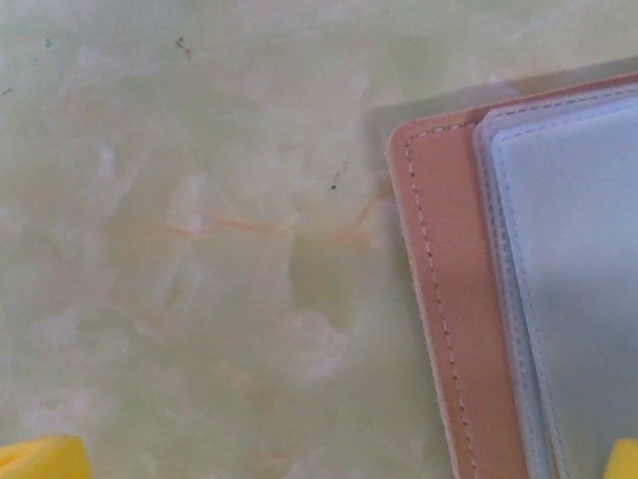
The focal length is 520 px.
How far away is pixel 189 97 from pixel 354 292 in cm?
5.2

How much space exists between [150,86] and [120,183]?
2.1cm

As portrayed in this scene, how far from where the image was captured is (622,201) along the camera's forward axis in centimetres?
9.0

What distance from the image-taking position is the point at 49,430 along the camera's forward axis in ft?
0.356

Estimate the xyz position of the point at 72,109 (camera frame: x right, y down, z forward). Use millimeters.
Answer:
(-52, -27, 112)

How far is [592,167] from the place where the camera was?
9.1cm

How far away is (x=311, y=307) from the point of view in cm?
10.4

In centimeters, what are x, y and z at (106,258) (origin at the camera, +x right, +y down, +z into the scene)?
(-4.4, 0.4, 11.0)

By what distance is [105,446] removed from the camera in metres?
0.107

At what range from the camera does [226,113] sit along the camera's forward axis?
0.357 ft

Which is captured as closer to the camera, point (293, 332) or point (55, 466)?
point (55, 466)

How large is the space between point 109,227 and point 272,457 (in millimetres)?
58

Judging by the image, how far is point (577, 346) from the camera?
9.0 centimetres

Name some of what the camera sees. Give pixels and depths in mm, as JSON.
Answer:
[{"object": "card holder", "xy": [446, 349], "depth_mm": 101}]

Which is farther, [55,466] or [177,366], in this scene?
[177,366]

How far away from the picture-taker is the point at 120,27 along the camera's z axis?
112 millimetres

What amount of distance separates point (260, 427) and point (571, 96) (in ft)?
0.287
